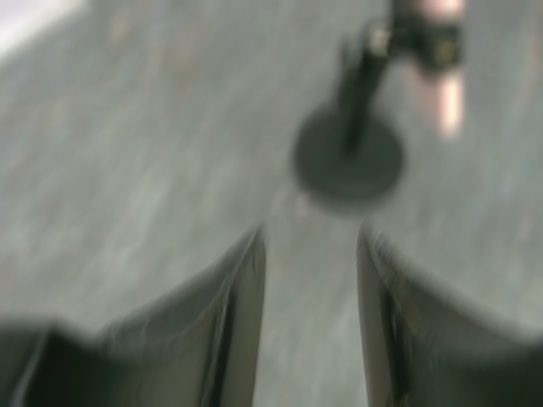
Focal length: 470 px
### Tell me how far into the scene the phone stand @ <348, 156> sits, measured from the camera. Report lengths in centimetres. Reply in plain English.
That's 44.6 centimeters.

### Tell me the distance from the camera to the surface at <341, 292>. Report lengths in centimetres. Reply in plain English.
42.0 centimeters from the camera.

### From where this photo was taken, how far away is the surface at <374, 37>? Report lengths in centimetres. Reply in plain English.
The camera is 30.8 centimeters from the surface at <374, 37>.

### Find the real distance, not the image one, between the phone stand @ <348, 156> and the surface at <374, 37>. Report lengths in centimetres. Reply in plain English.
About 15.4 centimeters, straight-line.

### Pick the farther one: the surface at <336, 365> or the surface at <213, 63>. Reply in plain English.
The surface at <213, 63> is farther.

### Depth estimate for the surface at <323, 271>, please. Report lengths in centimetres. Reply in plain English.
Close to 42.8 centimeters.

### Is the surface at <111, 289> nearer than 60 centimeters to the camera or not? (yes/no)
yes

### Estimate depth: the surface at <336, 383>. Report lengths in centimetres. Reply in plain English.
Approximately 39.4 centimeters.

